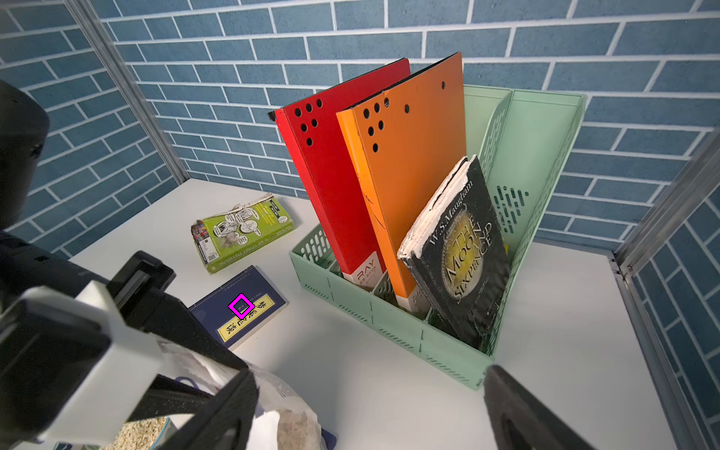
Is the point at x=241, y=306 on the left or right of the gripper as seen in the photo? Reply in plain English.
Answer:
To line up with the point at x=241, y=306, the gripper must shift left.
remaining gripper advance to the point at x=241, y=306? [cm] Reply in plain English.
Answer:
The along-axis distance from the fingertips to the point at x=241, y=306 works out to 29.2 centimetres.
